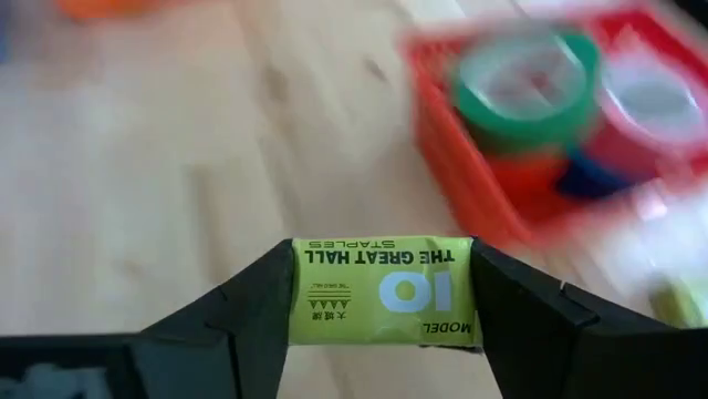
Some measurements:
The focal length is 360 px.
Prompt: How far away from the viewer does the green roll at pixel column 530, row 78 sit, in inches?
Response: Roughly 6.0 in from the viewpoint.

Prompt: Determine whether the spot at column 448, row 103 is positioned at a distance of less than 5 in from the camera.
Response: no

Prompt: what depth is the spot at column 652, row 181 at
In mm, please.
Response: The camera is 172 mm from the spot at column 652, row 181.

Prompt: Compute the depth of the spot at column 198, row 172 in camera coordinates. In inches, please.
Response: I'd estimate 7.6 in.

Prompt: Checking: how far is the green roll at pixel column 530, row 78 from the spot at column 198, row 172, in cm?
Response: About 16.7 cm.

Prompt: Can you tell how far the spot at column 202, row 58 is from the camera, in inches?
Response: The camera is 9.1 in from the spot at column 202, row 58.

